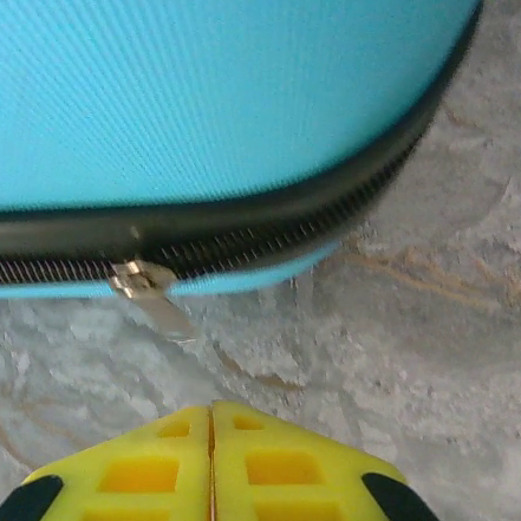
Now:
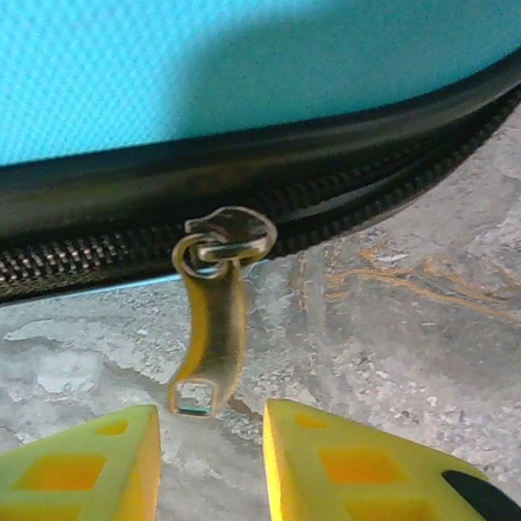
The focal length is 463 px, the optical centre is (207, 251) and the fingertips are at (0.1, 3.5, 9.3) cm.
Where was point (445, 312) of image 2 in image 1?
[422, 297]
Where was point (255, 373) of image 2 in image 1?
[247, 338]
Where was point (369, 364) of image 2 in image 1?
[347, 337]
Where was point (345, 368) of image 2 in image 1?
[326, 339]
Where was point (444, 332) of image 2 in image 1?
[419, 314]
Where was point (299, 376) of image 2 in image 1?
[285, 343]
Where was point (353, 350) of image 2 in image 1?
[335, 324]
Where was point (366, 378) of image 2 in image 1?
[344, 349]
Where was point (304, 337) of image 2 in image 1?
[292, 309]
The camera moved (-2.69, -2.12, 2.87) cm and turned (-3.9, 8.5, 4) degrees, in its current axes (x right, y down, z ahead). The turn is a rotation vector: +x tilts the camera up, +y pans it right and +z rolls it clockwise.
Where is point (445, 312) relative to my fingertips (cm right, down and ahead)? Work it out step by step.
Match in image 1: (422, 297)
Lens distortion: small
Corrected for the turn = (422, 297) rotated by (3.9, -8.5, -4) degrees = (344, 252)
Parallax in x = 344 - 445 = -101 px
Pixels from centre = 344 - 207 = 137 px
Depth = (focal length × move right - pixels from centre × move ahead) / parallax = (463 × (-2.69) - 137 × 2.87) / (-101) = (-1245.47 - 393.19) / (-101) = -1638.66 / (-101) = 16.2 cm
Right of the camera = (x - centre x) × depth / focal length = (445 - 207) × 16.2 / 463 = 8.3 cm
Down from the camera = (y - centre y) × depth / focal length = (312 - 251) × 16.2 / 463 = 2.1 cm
Offset = (right, down, depth) - fingertips = (8.3, 2.1, 16.2) - (0.1, 3.5, 9.3) = (8.2, -1.4, 6.9) cm
Between the fingers? no
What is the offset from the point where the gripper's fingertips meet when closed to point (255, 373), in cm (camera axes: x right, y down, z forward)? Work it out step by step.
Match in image 1: (247, 338)
Lens distortion: small
Corrected for the turn = (247, 338) rotated by (3.9, -8.5, -4) degrees = (183, 305)
Parallax in x = 183 - 255 = -72 px
Pixels from centre = 183 - 207 = -24 px
Depth = (focal length × move right - pixels from centre × move ahead) / parallax = (463 × (-2.69) - (-24) × 2.87) / (-72) = (-1245.47 - (-68.88)) / (-72) = -1176.59 / (-72) = 16.3 cm
Right of the camera = (x - centre x) × depth / focal length = (255 - 207) × 16.3 / 463 = 1.7 cm
Down from the camera = (y - centre y) × depth / focal length = (373 - 251) × 16.3 / 463 = 4.3 cm
Offset = (right, down, depth) - fingertips = (1.7, 4.3, 16.3) - (0.1, 3.5, 9.3) = (1.6, 0.8, 7.0) cm
Between the fingers? no
